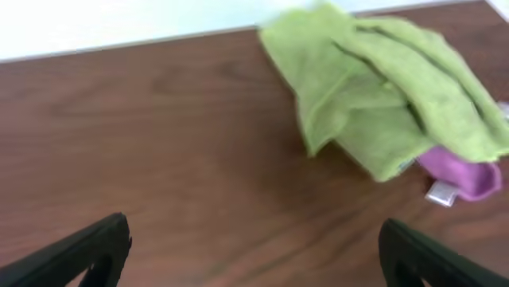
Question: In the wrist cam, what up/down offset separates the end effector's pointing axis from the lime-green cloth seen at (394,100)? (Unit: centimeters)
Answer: Up 0.2 centimeters

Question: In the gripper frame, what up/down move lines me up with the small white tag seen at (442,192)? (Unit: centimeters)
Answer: Down 8.5 centimeters

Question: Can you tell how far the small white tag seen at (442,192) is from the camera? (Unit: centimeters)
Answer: Roughly 26.3 centimeters

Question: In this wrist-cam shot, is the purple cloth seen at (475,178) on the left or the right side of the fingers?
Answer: Right

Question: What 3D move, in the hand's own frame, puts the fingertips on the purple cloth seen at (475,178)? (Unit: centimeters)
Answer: Right 22.3 centimeters, down 6.7 centimeters, forward 14.7 centimeters

